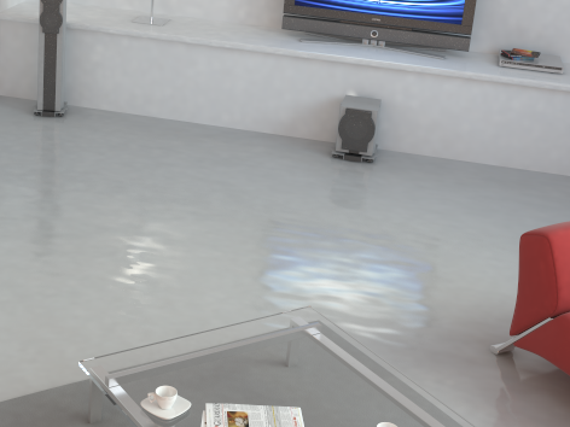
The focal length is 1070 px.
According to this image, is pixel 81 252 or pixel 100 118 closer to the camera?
pixel 81 252

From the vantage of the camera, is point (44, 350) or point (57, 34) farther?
point (57, 34)

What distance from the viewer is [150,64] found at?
7.73 metres

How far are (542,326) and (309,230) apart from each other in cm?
177

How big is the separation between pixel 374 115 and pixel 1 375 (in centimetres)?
357

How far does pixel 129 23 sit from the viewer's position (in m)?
7.78

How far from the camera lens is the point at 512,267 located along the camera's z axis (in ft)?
19.7

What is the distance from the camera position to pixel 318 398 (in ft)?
13.2

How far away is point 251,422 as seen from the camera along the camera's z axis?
3.78 m

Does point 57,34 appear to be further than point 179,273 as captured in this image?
Yes

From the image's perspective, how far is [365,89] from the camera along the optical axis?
7531 millimetres

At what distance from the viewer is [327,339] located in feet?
14.6

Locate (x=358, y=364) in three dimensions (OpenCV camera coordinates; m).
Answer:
(0.28, 0.59, 4.28)

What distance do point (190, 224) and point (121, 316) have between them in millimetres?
1167

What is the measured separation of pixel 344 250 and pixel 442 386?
1382 millimetres

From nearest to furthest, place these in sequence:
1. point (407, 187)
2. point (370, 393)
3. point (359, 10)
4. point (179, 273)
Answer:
point (370, 393)
point (179, 273)
point (407, 187)
point (359, 10)

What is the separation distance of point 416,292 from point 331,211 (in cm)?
106

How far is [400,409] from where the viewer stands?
4.02m

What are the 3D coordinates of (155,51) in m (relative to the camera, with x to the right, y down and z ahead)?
(-0.94, -1.18, 7.68)

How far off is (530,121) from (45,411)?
4354 mm

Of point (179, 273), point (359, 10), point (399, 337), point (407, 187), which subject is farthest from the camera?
point (359, 10)

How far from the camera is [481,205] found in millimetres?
6829

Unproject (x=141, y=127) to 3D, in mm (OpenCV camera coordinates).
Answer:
(-1028, -618, 7625)
